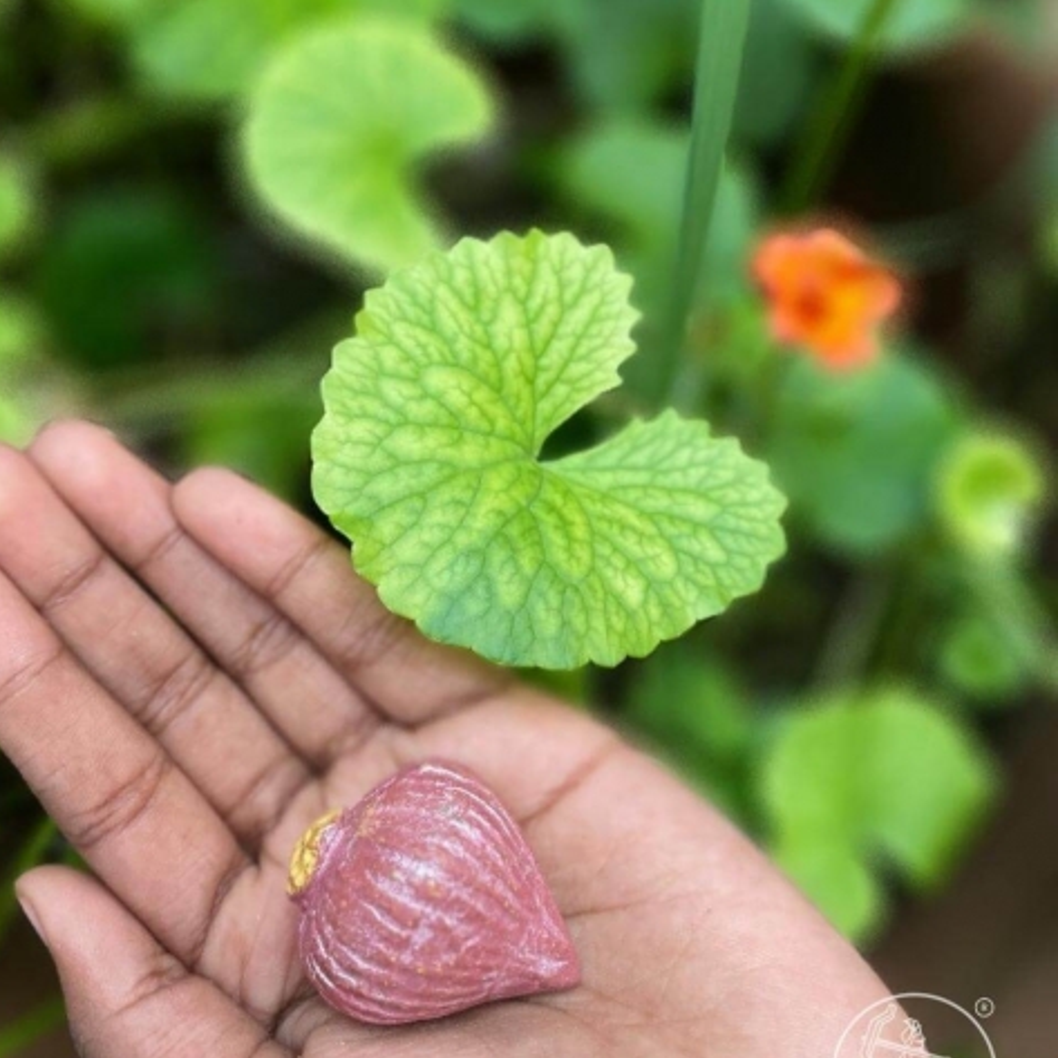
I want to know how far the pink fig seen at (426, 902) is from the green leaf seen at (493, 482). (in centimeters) ~6.8 cm
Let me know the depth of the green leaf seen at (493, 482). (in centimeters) ~32.8 cm
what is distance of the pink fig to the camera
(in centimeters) ~32.4 cm
